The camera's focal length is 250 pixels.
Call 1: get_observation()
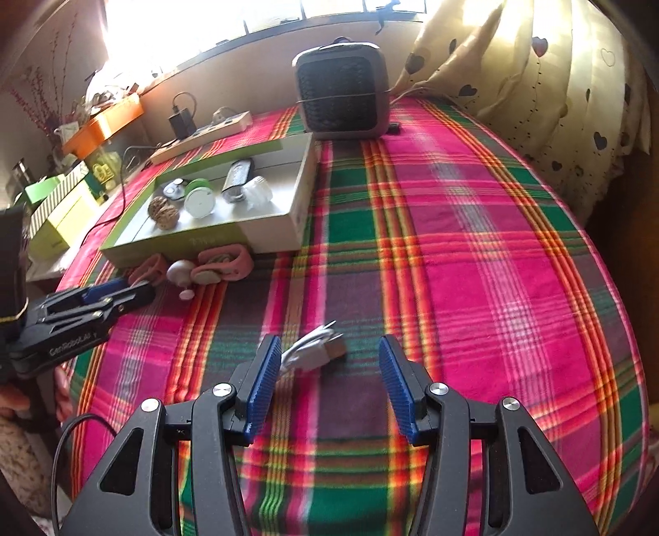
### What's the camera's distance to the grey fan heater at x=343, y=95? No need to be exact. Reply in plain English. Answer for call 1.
The distance between the camera and the grey fan heater at x=343, y=95 comes out to 0.24 m.

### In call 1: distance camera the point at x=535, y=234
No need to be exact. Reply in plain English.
Looking through the camera, the point at x=535, y=234 is about 0.16 m away.

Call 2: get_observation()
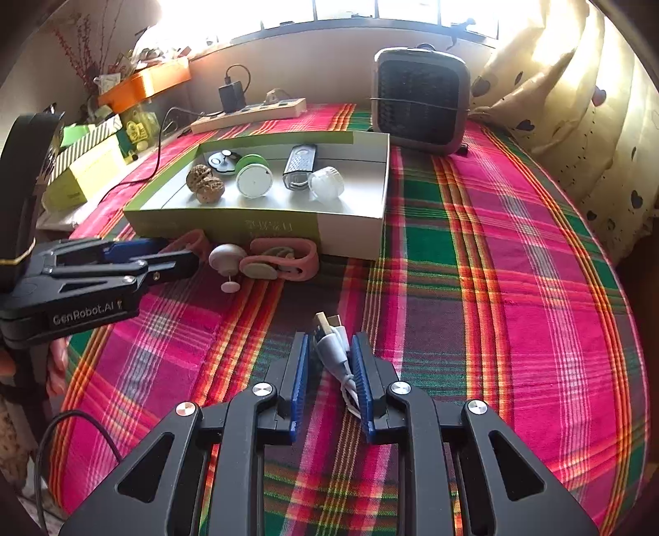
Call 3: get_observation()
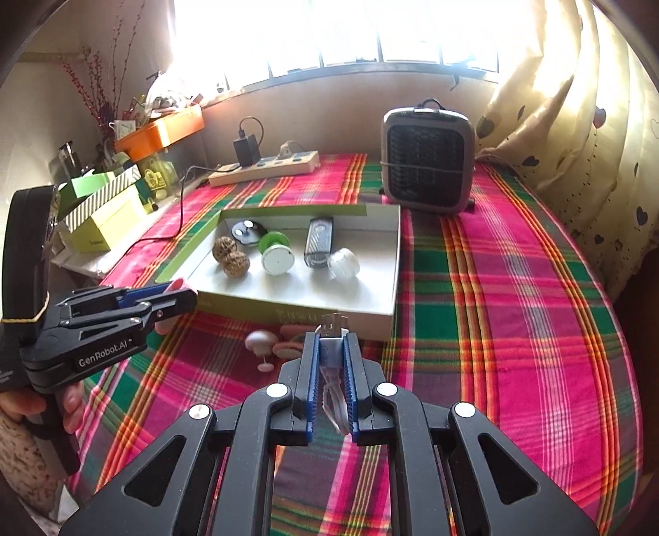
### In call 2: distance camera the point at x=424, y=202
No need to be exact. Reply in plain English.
From the lens, the point at x=424, y=202 is about 0.20 m away.

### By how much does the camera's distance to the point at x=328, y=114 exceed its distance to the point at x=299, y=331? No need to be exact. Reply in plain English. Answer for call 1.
The additional distance from the camera to the point at x=328, y=114, beyond the point at x=299, y=331, is 0.12 m.

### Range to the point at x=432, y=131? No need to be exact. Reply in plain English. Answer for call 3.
Along the camera's viewing axis, the point at x=432, y=131 is 0.23 m out.

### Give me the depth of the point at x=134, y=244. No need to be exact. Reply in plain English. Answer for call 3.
The scene depth at the point at x=134, y=244 is 0.38 m.

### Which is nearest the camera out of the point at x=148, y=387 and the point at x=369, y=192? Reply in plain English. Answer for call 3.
Measured from the camera, the closer of the point at x=148, y=387 and the point at x=369, y=192 is the point at x=148, y=387.

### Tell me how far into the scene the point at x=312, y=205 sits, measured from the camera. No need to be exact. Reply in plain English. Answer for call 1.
The estimated depth of the point at x=312, y=205 from the camera is 0.22 m.

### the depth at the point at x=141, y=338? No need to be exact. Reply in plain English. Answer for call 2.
From the lens, the point at x=141, y=338 is about 0.14 m away.

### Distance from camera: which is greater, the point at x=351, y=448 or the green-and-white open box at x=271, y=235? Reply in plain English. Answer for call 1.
In terms of distance to the camera, between the point at x=351, y=448 and the green-and-white open box at x=271, y=235 the larger belongs to the green-and-white open box at x=271, y=235.

